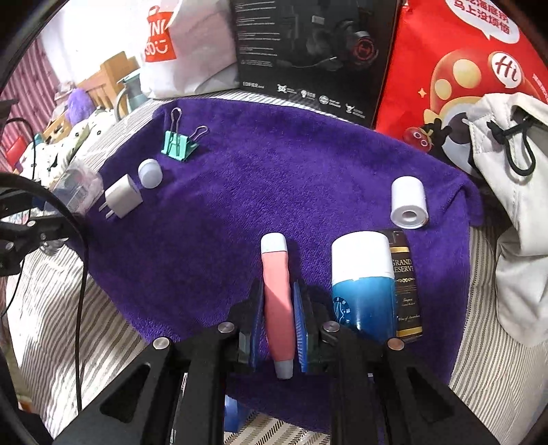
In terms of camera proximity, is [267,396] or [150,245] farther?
[150,245]

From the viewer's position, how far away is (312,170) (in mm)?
175

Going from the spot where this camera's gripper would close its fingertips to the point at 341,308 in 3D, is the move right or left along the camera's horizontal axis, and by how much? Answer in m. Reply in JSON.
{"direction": "right", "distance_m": 0.030}

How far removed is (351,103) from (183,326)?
0.897 ft

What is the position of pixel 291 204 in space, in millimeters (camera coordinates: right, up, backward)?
(10, 21, -158)

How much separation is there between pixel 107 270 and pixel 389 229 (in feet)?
0.73

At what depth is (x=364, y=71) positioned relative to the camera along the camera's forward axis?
0.528ft

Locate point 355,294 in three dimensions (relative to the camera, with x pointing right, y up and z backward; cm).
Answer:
(3.7, -2.9, -9.3)

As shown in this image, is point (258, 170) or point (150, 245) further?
point (258, 170)

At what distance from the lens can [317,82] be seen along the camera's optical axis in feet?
0.67

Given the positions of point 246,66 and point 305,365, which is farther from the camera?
point 246,66

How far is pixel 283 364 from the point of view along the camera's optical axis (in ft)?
0.32

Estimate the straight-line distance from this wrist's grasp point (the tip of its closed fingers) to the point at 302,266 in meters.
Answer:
0.02

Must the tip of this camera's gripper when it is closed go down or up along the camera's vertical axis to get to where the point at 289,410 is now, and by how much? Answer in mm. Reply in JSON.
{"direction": "down", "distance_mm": 60}

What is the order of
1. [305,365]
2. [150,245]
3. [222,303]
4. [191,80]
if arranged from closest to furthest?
1. [305,365]
2. [222,303]
3. [150,245]
4. [191,80]

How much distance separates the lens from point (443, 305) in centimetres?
10.1

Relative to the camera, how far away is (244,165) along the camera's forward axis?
0.595 ft

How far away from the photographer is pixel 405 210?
0.426ft

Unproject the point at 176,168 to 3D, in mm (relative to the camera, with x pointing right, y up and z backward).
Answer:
(-101, 65, -186)

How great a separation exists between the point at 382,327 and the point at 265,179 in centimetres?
13.9

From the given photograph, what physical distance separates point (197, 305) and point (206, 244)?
0.04 metres

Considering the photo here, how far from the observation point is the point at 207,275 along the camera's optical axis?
134mm

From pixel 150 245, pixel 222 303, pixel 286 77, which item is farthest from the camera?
pixel 286 77

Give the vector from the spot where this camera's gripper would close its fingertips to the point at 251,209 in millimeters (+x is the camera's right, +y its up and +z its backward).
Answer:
(-21, 54, -29)

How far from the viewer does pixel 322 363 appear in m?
0.06

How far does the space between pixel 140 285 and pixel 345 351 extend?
0.14 meters
